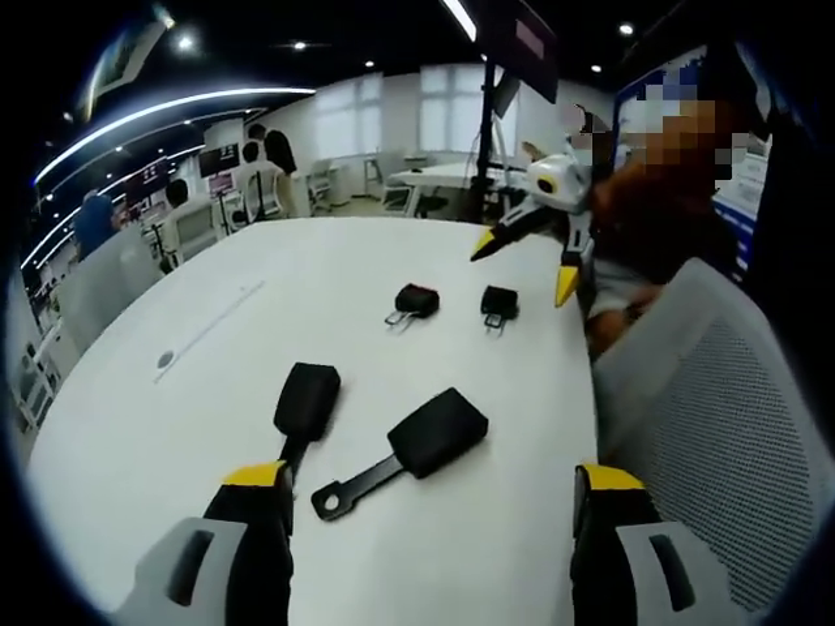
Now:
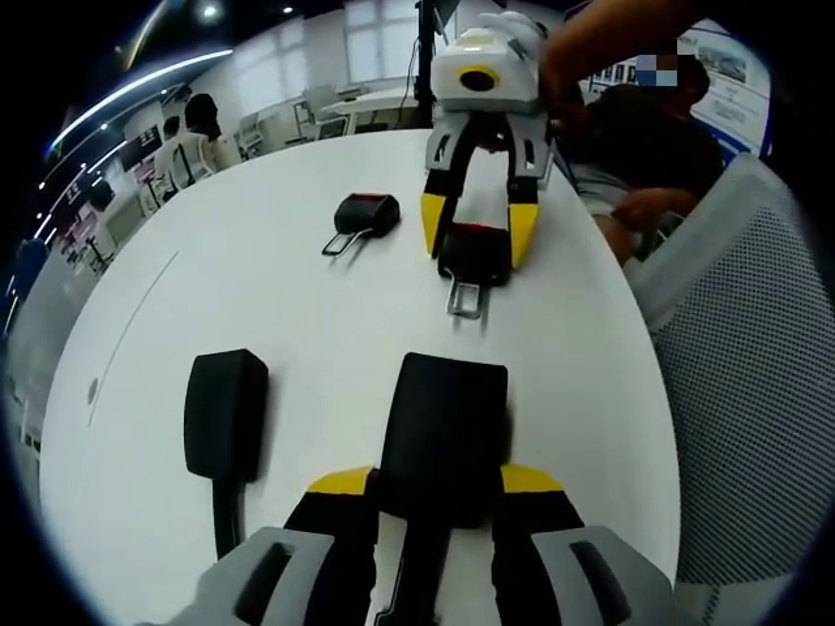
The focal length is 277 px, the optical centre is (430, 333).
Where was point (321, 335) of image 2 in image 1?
[377, 372]
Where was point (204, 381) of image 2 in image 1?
[301, 379]
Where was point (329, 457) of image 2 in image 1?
[369, 435]
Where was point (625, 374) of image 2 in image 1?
[563, 426]
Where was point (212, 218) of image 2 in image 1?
[295, 265]
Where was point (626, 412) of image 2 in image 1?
[557, 448]
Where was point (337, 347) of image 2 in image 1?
[386, 380]
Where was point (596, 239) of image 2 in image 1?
[577, 335]
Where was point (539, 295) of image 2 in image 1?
[516, 371]
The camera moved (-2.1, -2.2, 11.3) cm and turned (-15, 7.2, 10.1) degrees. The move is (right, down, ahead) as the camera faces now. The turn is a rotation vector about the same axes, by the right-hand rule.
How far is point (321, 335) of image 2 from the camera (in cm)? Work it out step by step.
Same point in image 1: (377, 372)
Lens distortion: small
Without the rotation = (377, 372) rotated by (15, -7.2, -10.1) degrees = (342, 312)
Parallax in y = 312 − 335 = -23 px
Pixels from centre = 312 − 333 = -21 px
Depth = (focal length × move down − pixels from centre × move ahead) ÷ parallax = (277 × (-2.2) − (-21) × 11.3) ÷ (-23) = (-609.4 − (-237.3)) ÷ (-23) = -372.1 ÷ (-23) = 16.2 cm
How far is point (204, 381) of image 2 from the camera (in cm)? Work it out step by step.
Same point in image 1: (301, 379)
Lens distortion: too large to triangulate
Estimated depth ≈ 11.5 cm
